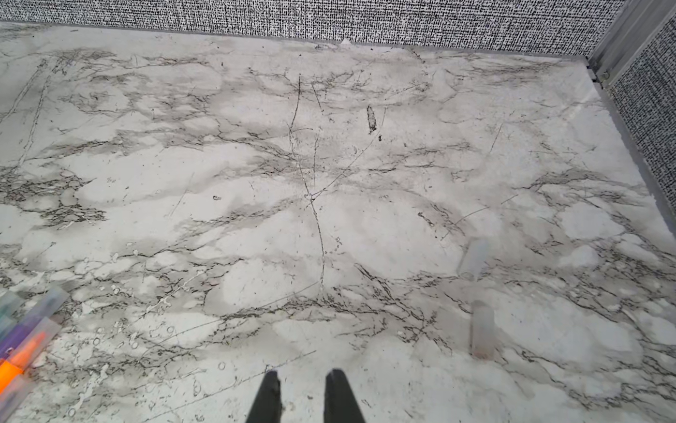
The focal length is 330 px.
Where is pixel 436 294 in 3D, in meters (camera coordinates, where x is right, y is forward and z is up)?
(0.084, 0.292, -0.067)

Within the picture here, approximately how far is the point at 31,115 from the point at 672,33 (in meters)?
0.80

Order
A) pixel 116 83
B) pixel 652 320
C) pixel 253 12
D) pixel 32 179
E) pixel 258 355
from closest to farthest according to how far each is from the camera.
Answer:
pixel 258 355, pixel 652 320, pixel 32 179, pixel 116 83, pixel 253 12

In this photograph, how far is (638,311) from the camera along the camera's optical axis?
29.8 cm

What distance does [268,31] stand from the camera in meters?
0.51

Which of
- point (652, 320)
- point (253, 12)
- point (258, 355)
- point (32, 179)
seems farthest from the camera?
point (253, 12)

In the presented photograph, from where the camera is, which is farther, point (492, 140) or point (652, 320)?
point (492, 140)

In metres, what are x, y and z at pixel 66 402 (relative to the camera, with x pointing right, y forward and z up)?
(-0.206, 0.226, -0.134)

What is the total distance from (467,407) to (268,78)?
0.40m

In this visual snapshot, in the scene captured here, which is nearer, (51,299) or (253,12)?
(51,299)

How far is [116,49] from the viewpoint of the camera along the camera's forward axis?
45.2 cm

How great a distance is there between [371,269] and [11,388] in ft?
0.97

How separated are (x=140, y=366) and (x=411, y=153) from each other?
12.74 inches

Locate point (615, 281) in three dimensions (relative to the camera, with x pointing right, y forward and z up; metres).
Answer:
(0.242, 0.311, -0.058)

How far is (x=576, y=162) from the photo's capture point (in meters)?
0.38

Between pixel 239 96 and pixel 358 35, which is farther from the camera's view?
pixel 358 35

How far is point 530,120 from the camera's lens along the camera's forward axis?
1.355 feet

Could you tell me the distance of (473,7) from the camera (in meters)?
0.48

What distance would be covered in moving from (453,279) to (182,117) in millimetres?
349

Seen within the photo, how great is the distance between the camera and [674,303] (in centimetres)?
30.4

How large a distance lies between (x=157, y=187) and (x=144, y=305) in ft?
0.40

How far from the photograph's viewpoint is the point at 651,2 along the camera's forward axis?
1.463 feet

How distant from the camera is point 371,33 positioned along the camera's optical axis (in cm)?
50.8
